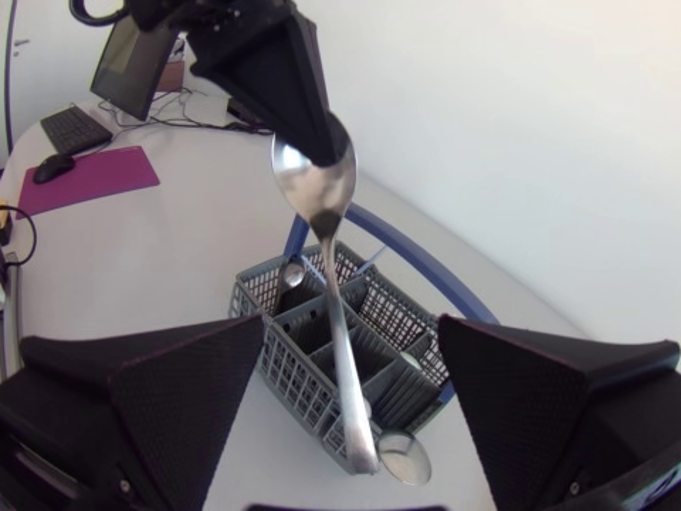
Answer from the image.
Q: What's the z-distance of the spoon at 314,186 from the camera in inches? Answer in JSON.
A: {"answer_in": 6.0}
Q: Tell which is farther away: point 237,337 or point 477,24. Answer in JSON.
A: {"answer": "point 477,24"}
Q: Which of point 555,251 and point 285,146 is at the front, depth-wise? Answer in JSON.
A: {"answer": "point 285,146"}
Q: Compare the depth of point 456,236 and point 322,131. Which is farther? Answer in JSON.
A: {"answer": "point 456,236"}
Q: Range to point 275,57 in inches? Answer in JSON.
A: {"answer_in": 4.6}
